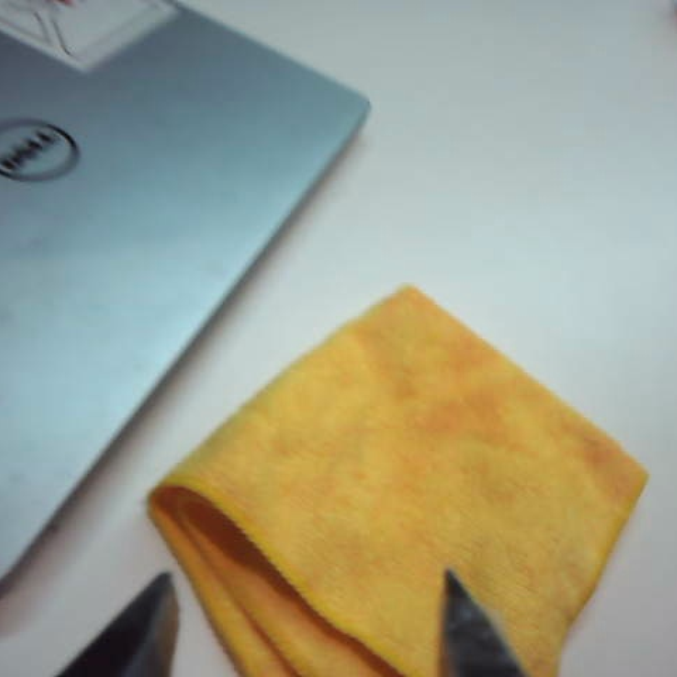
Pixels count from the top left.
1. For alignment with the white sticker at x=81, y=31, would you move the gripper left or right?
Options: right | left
left
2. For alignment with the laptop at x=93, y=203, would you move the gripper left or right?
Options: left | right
left
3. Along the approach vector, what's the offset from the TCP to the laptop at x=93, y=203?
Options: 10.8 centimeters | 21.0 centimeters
21.0 centimeters
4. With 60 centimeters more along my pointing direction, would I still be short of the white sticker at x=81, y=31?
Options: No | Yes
No
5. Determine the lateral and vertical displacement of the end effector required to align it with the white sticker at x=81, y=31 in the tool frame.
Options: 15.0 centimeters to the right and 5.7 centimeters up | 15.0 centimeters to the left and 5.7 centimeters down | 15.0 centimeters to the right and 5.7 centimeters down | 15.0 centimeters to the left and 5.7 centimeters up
15.0 centimeters to the left and 5.7 centimeters up
